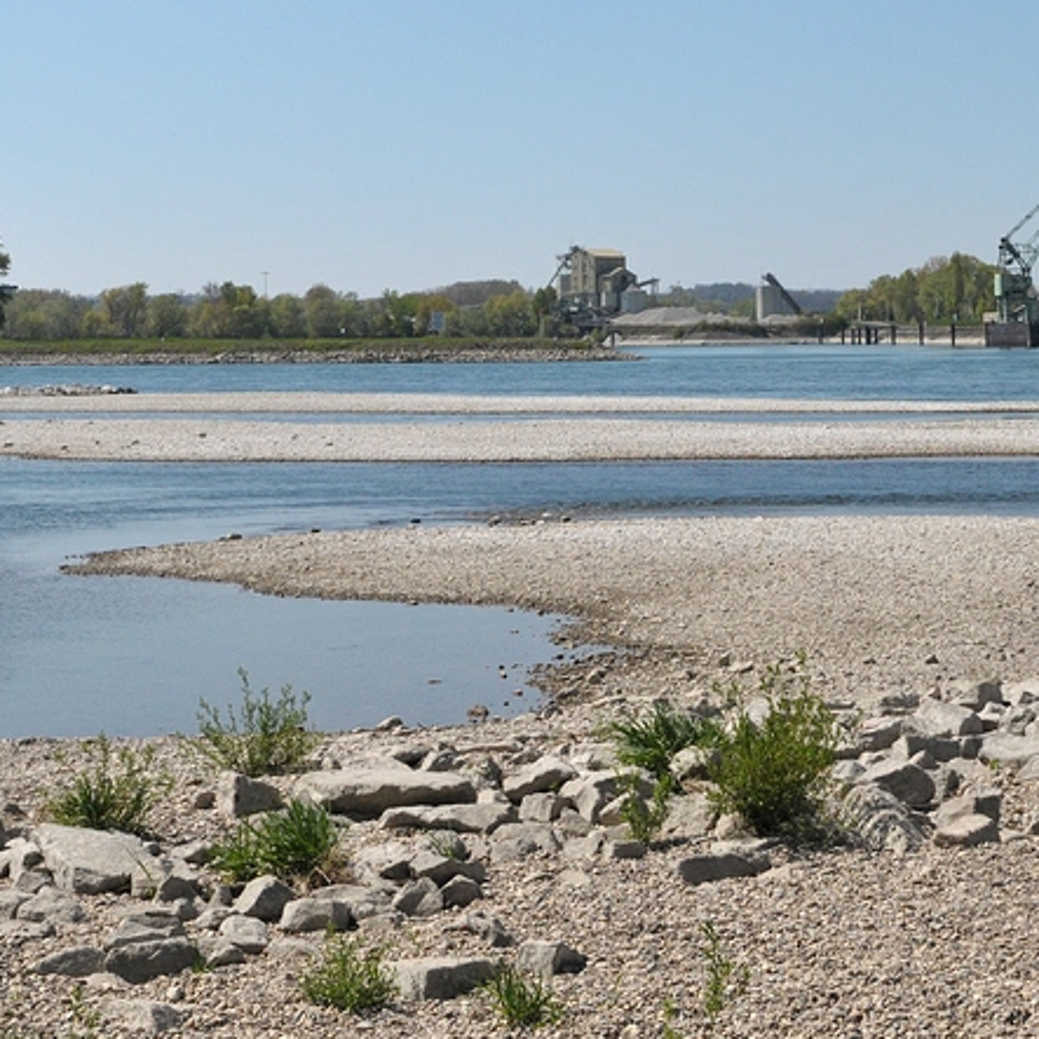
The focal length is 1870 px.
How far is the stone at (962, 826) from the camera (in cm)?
950.8
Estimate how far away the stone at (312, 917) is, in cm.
864.1
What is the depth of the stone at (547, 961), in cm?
789.1
